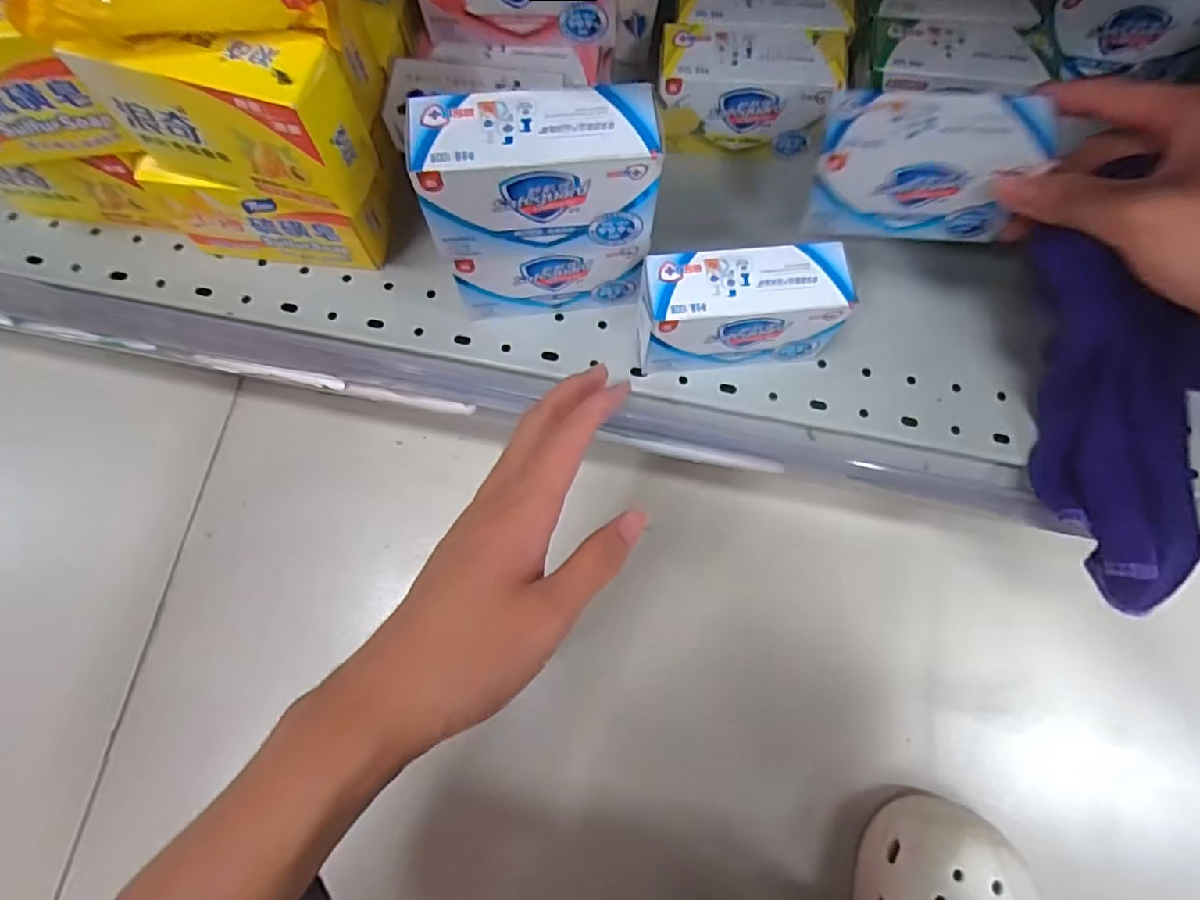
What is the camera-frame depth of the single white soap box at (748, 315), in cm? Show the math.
Edges: (641, 315), (857, 297)
True size across the line of sight ~ 11.2 cm
Size in the image = sqrt((857 - 641)**2 + (315 - 297)**2) = 217 px
Focal length ~ 620 px
Distance = focal length * true size / size in the image = 620 * 11.2 / 217 = 32.0 cm
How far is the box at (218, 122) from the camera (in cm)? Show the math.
Edges: (57, 54), (369, 128)
True size across the line of sight ~ 13.7 cm
Size in the image = sqrt((369 - 57)**2 + (128 - 54)**2) = 321 px
Distance = focal length * true size / size in the image = 620 * 13.7 / 321 = 26.5 cm
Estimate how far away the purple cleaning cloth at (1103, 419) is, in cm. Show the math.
Edges: (1114, 252), (1114, 608)
True size across the line of sight ~ 17.4 cm
Size in the image = 608 - 252 = 356 px
Distance = focal length * true size / size in the image = 620 * 17.4 / 356 = 30.3 cm
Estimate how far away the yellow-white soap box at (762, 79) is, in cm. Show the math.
Edges: (658, 78), (844, 88)
True size across the line of sight ~ 10.7 cm
Size in the image = sqrt((844 - 658)**2 + (88 - 78)**2) = 186 px
Distance = focal length * true size / size in the image = 620 * 10.7 / 186 = 35.7 cm
